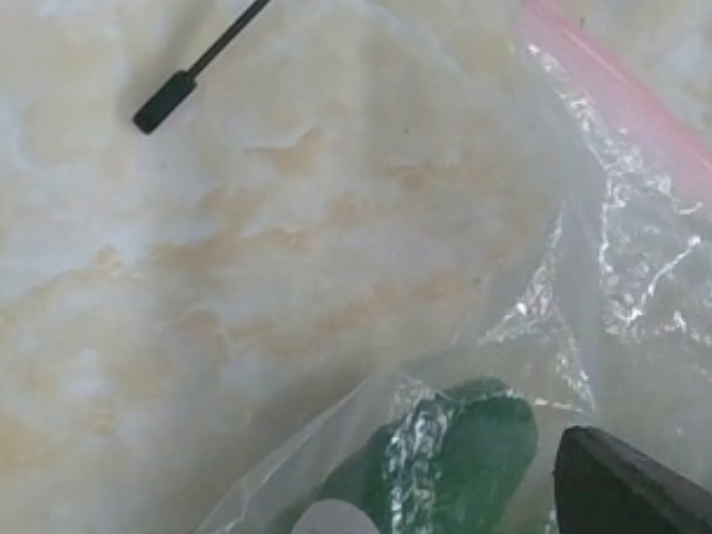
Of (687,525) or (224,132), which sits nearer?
(687,525)

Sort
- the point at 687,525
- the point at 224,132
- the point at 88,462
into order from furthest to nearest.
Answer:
the point at 224,132 > the point at 88,462 > the point at 687,525

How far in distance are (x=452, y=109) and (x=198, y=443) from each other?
0.474ft

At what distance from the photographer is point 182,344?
31.7 cm

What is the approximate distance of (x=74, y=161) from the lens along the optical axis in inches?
12.16

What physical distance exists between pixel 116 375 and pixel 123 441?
2.1cm

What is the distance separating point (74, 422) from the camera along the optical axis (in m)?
0.302

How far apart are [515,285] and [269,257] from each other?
0.088 metres

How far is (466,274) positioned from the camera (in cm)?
35.8

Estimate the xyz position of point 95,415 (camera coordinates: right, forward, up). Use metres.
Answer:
(-0.081, 0.305, -0.046)

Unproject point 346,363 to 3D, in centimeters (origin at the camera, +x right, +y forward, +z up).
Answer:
(-0.4, 33.8, -3.2)

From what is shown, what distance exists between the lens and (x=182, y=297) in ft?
1.045

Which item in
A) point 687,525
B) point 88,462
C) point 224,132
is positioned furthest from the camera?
point 224,132

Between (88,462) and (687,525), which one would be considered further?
(88,462)

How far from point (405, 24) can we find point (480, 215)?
0.231ft

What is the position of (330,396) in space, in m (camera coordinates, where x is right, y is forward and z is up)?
(-0.009, 0.335, -0.043)

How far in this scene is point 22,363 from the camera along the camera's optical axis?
0.298 m

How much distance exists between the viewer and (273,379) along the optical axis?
1.076 ft

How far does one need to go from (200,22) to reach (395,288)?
0.355ft

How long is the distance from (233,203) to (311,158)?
3.1 cm

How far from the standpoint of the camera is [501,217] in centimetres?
36.5

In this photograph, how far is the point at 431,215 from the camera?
13.96 inches

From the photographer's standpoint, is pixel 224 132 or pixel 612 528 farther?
pixel 224 132
